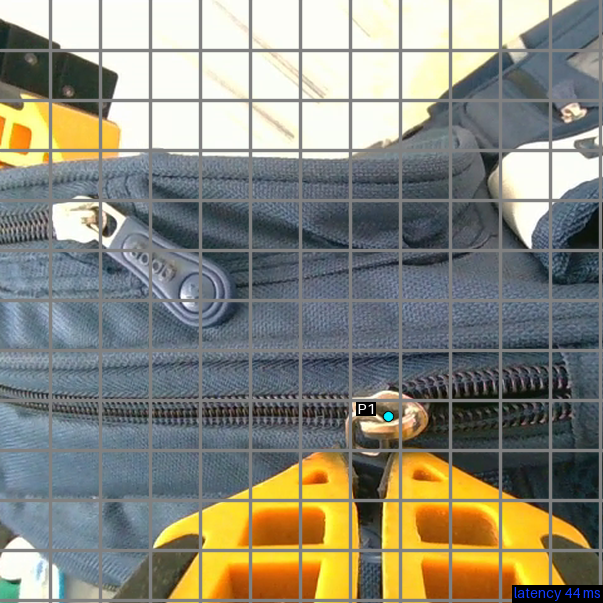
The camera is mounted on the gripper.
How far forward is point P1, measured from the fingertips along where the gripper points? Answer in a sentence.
Measured along the approach axis, the fingertips are short of point P1 by 0.8 cm.
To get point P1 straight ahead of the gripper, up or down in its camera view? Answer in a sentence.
Aiming the end effector at point P1 requires, in the camera image, a move up.
